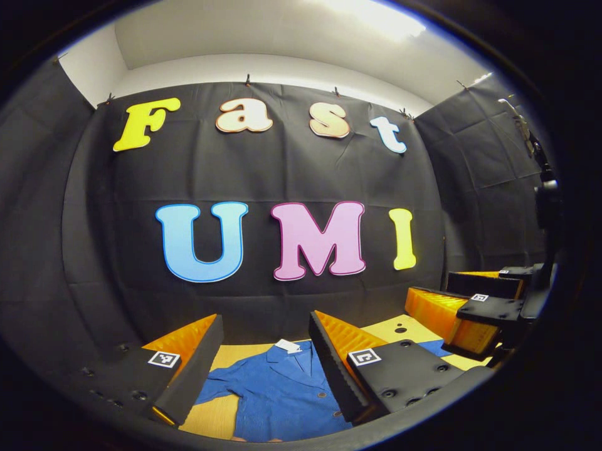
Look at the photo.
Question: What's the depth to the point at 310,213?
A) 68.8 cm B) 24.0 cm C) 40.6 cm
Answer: A

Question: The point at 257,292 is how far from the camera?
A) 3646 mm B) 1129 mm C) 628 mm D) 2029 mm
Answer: C

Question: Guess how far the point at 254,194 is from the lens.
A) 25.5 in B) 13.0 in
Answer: A

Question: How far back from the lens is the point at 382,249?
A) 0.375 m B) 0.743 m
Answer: B

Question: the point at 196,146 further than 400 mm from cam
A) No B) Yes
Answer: B

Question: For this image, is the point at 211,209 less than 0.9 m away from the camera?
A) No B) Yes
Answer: B

